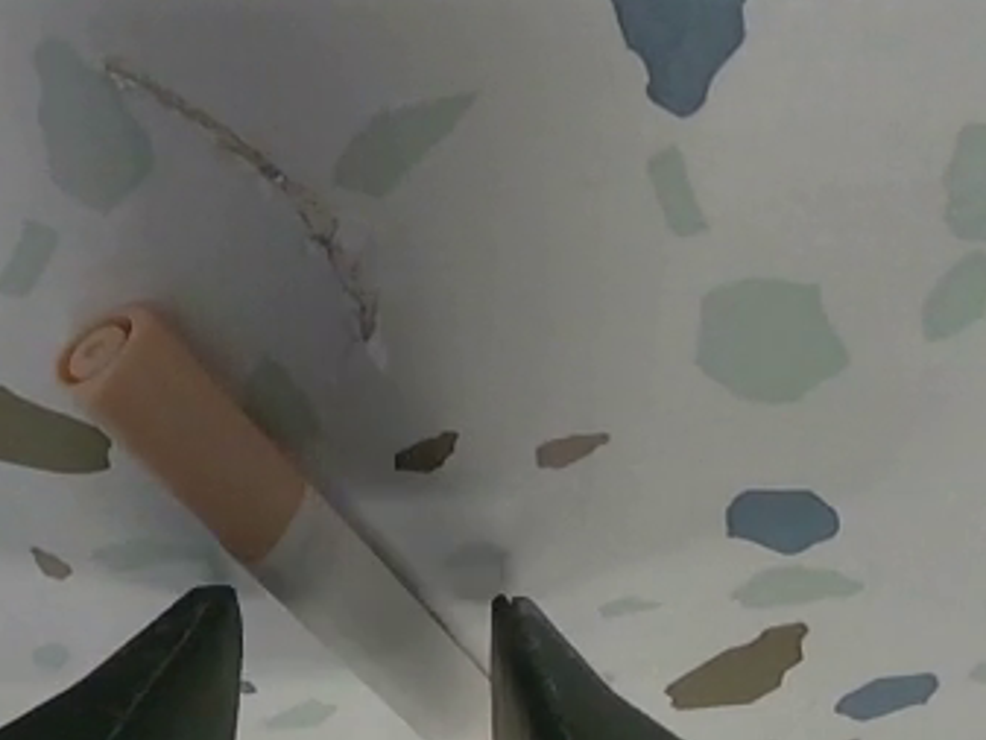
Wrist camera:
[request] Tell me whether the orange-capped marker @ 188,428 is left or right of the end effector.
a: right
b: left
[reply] b
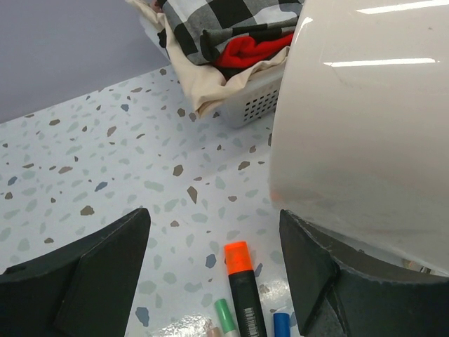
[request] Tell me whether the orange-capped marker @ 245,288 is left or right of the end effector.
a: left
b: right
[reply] b
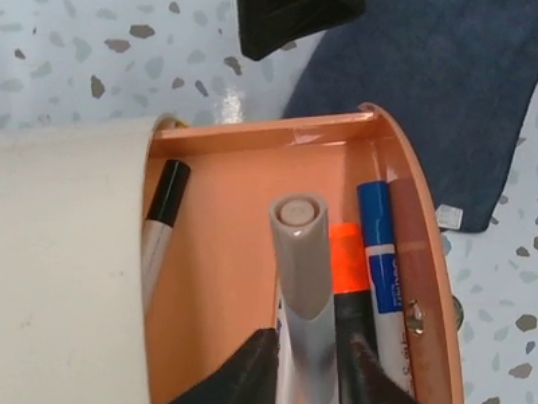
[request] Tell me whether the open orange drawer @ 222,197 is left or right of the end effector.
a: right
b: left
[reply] b
